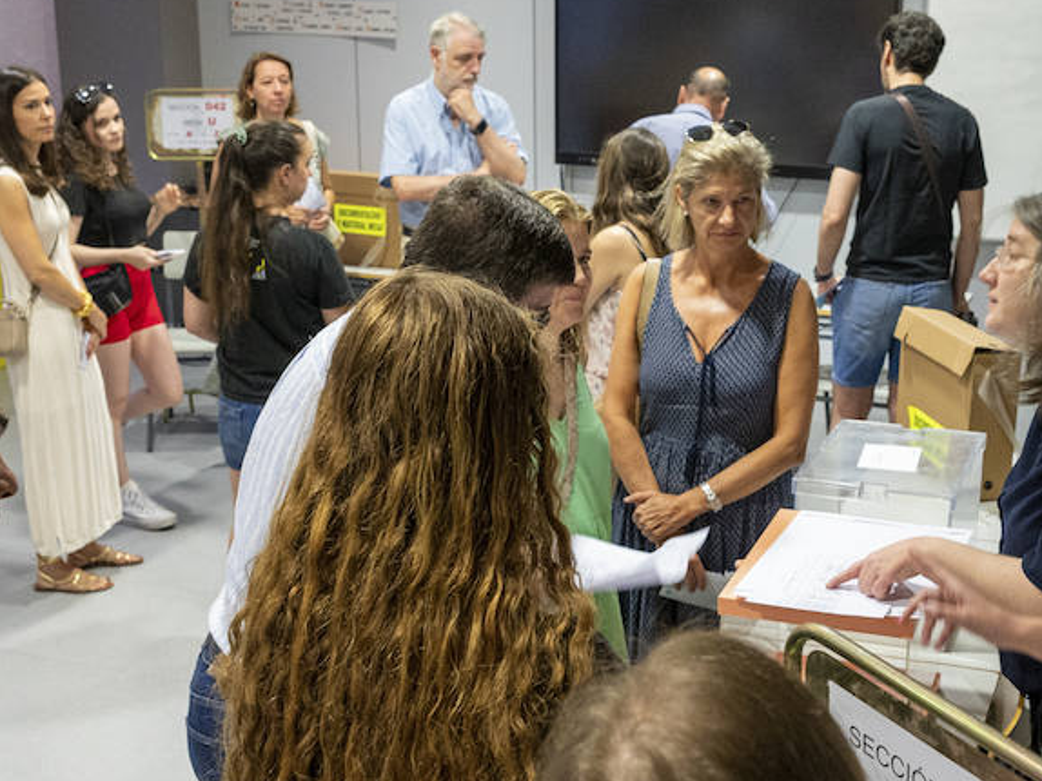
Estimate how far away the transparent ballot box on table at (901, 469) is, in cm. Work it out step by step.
Endpoints: (800, 468), (981, 490)
Real span ≈ 32.1 cm
Span in pixels = sqrt((981 - 800)^2 + (490 - 468)^2) = 182 px
Focal length ≈ 1500 px
Depth = focal length * real span / span in pixels = 1500 * 32.1 / 182 = 264.6 cm
